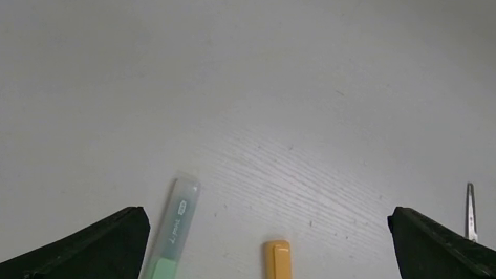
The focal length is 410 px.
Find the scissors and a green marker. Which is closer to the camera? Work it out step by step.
Scissors: at (472, 228), depth ≈ 49.2 cm
Green marker: at (162, 266), depth ≈ 35.0 cm
Depths: 35.0 < 49.2
Closer to the camera: green marker
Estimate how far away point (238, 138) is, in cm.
40.3
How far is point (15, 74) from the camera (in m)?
0.340
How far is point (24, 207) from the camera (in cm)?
32.8
